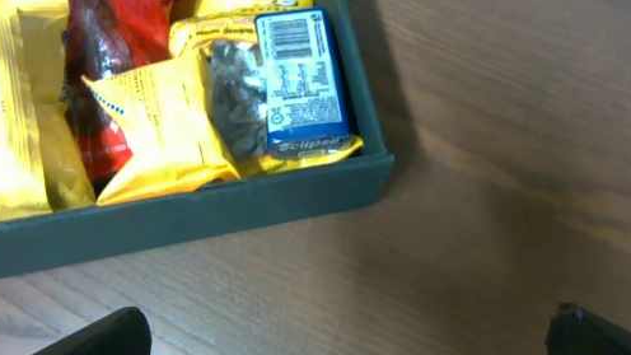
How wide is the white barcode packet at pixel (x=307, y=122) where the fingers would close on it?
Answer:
The white barcode packet at pixel (x=307, y=122) is approximately 0.034 meters in width.
